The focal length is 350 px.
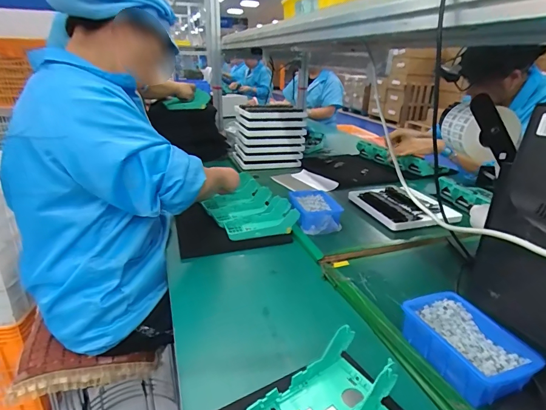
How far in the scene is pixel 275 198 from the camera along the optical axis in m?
0.897

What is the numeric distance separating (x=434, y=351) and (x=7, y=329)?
44.36 inches

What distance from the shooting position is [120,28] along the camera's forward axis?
0.711 meters

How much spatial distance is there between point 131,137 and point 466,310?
2.026 ft

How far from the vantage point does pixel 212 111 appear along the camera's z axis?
1.378 metres

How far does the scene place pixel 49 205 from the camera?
2.125 ft

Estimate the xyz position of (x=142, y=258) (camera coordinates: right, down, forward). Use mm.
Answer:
(-274, 112, 746)

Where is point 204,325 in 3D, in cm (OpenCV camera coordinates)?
(-15.1, 26.4, 77.8)

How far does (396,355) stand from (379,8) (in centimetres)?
50.7

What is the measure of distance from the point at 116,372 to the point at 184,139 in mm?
901

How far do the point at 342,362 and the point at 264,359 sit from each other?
0.337 meters

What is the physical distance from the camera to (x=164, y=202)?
0.696 metres

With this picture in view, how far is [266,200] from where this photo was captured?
93.6cm

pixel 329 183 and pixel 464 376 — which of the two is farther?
pixel 329 183

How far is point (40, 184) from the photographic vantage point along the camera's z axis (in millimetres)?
659

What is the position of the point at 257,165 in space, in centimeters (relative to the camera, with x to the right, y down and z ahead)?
(-5.7, -14.7, 130.9)

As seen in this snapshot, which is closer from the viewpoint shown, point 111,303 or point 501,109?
point 501,109

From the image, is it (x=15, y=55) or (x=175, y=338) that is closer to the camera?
(x=175, y=338)

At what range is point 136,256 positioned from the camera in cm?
73.4

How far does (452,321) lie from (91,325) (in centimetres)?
64.1

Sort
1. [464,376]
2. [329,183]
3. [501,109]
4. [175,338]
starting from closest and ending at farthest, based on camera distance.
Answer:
1. [464,376]
2. [501,109]
3. [175,338]
4. [329,183]

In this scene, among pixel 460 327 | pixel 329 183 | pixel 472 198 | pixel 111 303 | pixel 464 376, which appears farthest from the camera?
pixel 329 183

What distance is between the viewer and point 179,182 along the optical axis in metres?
0.693
